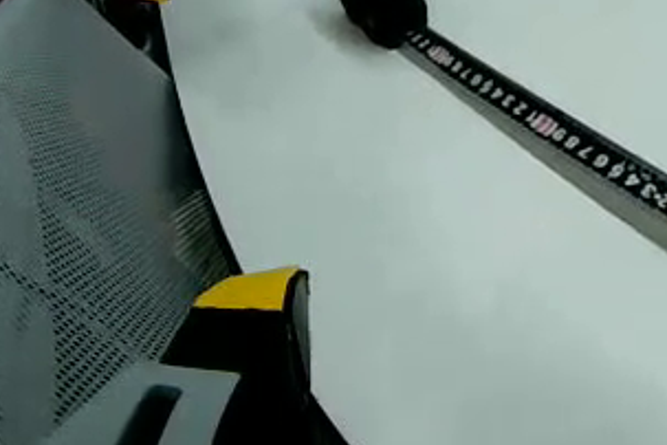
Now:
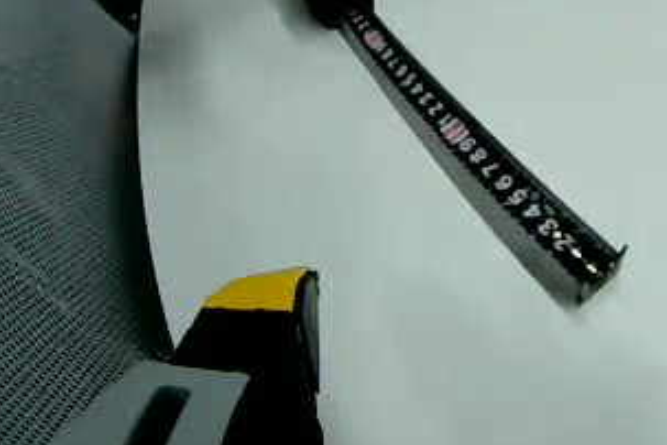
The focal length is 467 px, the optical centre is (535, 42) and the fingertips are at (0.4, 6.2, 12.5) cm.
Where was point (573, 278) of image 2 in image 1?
out of view
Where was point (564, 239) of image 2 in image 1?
[664, 198]
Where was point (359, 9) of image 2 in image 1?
[416, 29]
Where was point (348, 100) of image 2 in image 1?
[417, 111]
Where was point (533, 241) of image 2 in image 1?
[640, 203]
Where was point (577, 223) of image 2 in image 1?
out of view
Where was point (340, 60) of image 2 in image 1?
[403, 76]
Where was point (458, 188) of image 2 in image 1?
[558, 172]
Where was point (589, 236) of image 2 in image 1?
out of view
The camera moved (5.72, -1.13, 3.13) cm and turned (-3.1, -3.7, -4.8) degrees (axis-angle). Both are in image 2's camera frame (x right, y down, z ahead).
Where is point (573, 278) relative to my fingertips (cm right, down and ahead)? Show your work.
Match in image 1: out of view, so can't triangulate
Depth ~ 16.2 cm
Right of the camera ~ 1.5 cm
Down from the camera ~ 9.0 cm
Offset = (right, down, depth) - fingertips = (1.5, 9.0, 16.2) - (0.4, 6.2, 12.5) = (1.1, 2.8, 3.7) cm
If I closed now, would that point be between the fingertips? no
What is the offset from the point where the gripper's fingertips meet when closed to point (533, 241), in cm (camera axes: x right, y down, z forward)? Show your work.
Match in image 1: (640, 203)
Lens distortion: small
Without the rotation = (640, 203) rotated by (3.1, 3.7, 4.8) degrees = (657, 187)
Shift in x = 657 - 533 = 124 px
Pixels from centre = 657 - 535 = 122 px
Depth = (focal length * move right - pixels from centre * move ahead) / shift = (467 * 5.72 - 122 * 3.13) / 124 = (2671.24 - 381.86) / 124 = 2289.38 / 124 = 18.5 cm
Right of the camera ~ -0.1 cm
Down from the camera ~ 8.4 cm
Offset = (right, down, depth) - fingertips = (-0.1, 8.4, 18.5) - (0.4, 6.2, 12.5) = (-0.5, 2.2, 6.0) cm
If I closed now, would that point be between the fingertips? no
